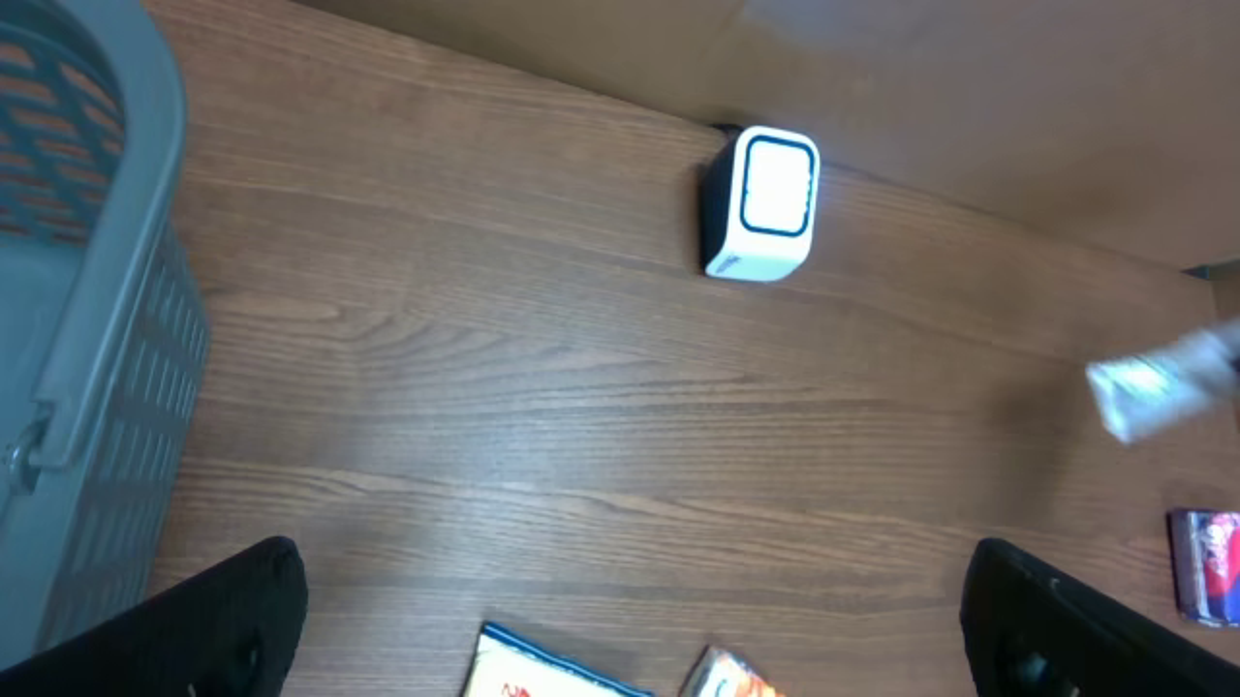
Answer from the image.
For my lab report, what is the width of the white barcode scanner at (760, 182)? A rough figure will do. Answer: 10 centimeters
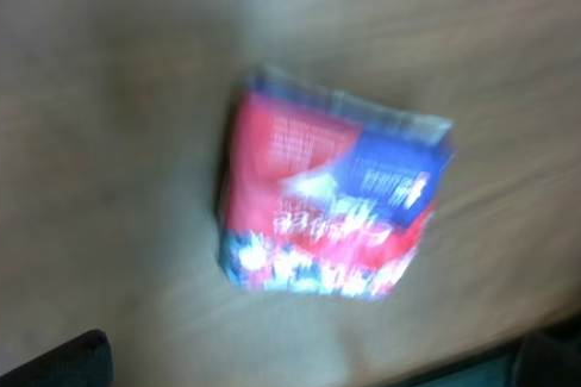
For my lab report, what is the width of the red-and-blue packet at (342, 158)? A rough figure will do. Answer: 13 centimeters
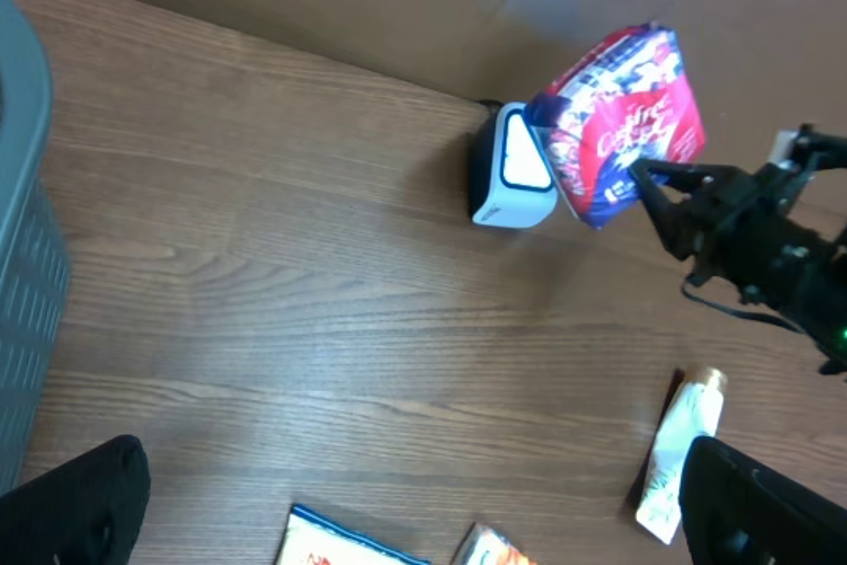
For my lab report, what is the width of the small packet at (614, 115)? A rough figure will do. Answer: 14 centimeters
